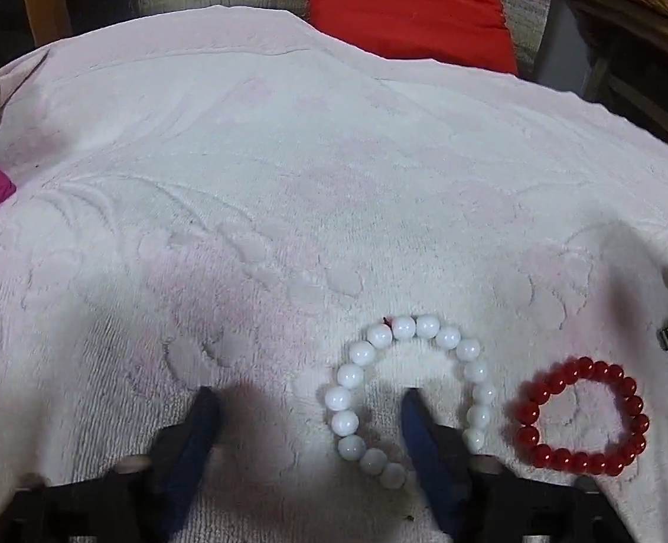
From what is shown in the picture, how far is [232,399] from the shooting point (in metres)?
0.11

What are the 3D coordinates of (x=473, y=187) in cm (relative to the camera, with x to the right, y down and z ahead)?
(8.4, -5.1, 20.3)

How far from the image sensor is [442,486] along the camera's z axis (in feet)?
0.24

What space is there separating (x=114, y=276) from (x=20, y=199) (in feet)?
0.56

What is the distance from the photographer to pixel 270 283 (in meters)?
0.15

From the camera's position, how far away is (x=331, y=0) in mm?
492

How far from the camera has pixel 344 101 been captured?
0.904ft

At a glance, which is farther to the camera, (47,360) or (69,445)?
(47,360)

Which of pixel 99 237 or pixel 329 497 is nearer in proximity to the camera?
pixel 329 497

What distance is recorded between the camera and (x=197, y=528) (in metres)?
0.08

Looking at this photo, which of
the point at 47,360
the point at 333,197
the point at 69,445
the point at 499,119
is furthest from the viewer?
the point at 499,119

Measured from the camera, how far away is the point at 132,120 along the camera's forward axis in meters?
0.29

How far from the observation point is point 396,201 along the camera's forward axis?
188mm

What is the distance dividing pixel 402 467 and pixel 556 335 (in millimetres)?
88

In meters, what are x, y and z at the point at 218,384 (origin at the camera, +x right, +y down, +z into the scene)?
(-0.040, 0.039, 0.117)

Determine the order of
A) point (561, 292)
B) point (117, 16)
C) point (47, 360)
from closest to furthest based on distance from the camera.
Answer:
1. point (47, 360)
2. point (561, 292)
3. point (117, 16)

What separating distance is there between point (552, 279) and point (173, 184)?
213 mm

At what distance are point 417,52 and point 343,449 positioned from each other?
58.9cm

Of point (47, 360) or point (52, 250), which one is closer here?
point (47, 360)

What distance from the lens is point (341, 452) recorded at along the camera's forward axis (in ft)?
0.35

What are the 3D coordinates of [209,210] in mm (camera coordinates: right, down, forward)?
(-63, -32, 178)

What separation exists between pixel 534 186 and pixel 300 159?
15.4 cm

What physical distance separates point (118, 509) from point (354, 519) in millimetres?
71
